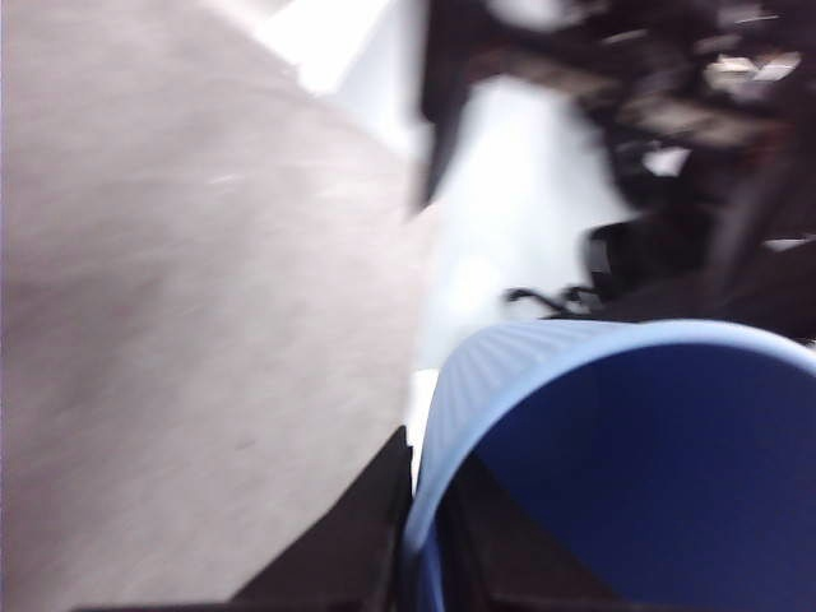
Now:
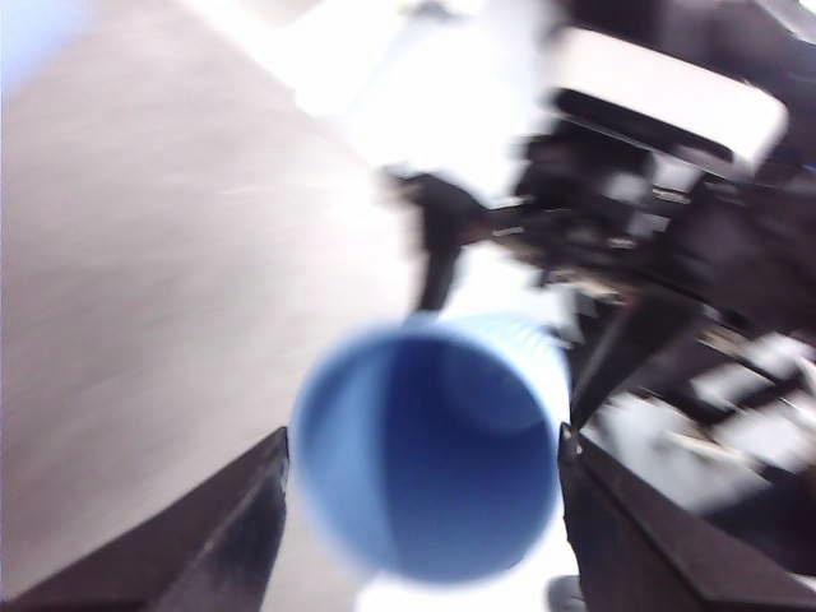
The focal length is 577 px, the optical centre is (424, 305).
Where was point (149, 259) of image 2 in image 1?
[134, 256]
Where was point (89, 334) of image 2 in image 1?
[70, 342]
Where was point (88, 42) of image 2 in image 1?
[63, 29]
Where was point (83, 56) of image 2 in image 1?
[58, 45]
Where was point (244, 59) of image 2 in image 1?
[233, 36]
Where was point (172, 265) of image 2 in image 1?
[159, 262]
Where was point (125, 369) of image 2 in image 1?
[110, 376]
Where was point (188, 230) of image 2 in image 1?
[175, 222]
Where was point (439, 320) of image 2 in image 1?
moved
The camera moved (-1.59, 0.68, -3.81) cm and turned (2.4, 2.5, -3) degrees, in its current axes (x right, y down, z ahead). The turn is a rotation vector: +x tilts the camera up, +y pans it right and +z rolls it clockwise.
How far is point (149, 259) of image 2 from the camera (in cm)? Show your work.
In image 1: (134, 256)
Lens distortion: small
With the camera's turn undone = (134, 256) rotated by (-2.4, -2.5, 3) degrees = (105, 263)
Shift in x = 105 - 149 = -44 px
Pixels from centre = 105 - 424 = -319 px
Depth = (focal length × move right - pixels from centre × move ahead) / shift = (577 × (-1.59) - (-319) × (-3.81)) / (-44) = (-917.43 - 1215.39) / (-44) = -2132.82 / (-44) = 48.5 cm
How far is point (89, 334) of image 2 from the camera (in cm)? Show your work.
In image 1: (70, 342)
Lens distortion: small
With the camera's turn undone = (70, 342) rotated by (-2.4, -2.5, 3) degrees = (31, 348)
Shift in x = 31 - 89 = -58 px
Pixels from centre = 31 - 424 = -393 px
Depth = (focal length × move right - pixels from centre × move ahead) / shift = (577 × (-1.59) - (-393) × (-3.81)) / (-58) = (-917.43 - 1497.33) / (-58) = -2414.76 / (-58) = 41.6 cm
